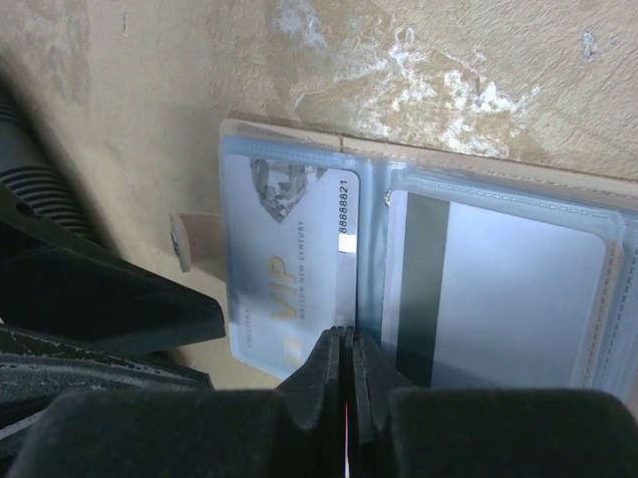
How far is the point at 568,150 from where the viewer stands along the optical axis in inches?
3.82

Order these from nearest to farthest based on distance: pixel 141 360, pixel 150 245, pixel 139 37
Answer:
pixel 141 360 < pixel 139 37 < pixel 150 245

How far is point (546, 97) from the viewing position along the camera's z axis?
9.8 cm

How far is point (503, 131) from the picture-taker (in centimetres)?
10.6

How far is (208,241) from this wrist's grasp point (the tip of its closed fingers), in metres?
0.08

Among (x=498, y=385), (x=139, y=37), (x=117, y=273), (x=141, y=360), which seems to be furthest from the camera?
(x=139, y=37)

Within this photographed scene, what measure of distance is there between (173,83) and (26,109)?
17.3 cm

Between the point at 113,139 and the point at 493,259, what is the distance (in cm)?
21.0

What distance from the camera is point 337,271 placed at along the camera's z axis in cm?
14.2

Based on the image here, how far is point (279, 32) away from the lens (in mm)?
145

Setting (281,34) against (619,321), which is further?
(281,34)

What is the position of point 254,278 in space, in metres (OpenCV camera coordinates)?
(-0.024, 0.015, 0.166)

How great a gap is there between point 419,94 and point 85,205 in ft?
0.78

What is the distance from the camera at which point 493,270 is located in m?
0.10

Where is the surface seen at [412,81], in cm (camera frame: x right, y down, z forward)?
(2.6, -4.4, 11.9)

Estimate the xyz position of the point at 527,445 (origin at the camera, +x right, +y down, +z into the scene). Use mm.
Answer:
(15, 15, 30)

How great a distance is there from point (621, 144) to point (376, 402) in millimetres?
77

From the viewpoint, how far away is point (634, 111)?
0.09 meters

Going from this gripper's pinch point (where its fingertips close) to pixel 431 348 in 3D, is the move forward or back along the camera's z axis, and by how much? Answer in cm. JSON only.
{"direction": "back", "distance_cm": 3.0}

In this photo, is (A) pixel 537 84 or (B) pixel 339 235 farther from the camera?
(B) pixel 339 235

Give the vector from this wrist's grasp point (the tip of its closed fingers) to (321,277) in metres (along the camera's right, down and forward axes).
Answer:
(-0.008, -0.025, 0.001)

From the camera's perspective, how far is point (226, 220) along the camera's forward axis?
0.17 m

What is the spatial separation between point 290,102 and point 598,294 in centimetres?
11.0

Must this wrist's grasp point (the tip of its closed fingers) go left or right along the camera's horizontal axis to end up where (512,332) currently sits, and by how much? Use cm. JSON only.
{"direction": "right", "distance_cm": 3.6}

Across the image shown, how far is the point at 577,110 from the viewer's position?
0.09m

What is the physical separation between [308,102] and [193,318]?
94 millimetres
